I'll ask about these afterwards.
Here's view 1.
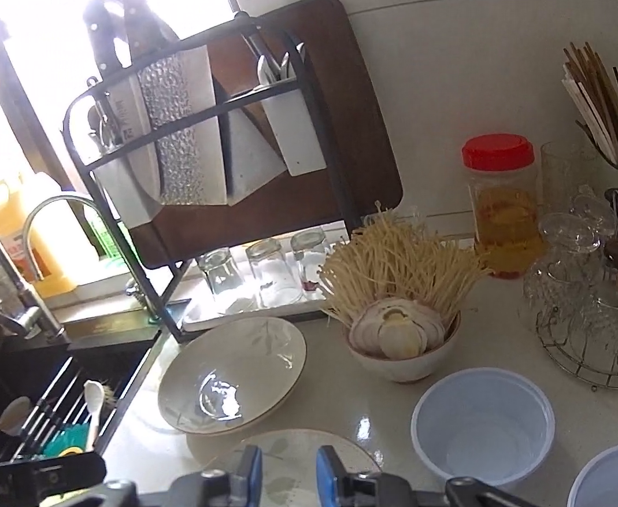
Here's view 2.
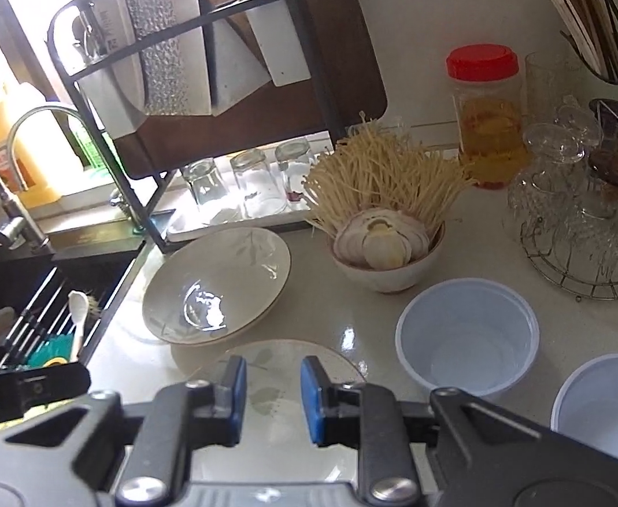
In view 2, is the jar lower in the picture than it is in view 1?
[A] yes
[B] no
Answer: B
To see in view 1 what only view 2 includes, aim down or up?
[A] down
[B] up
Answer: A
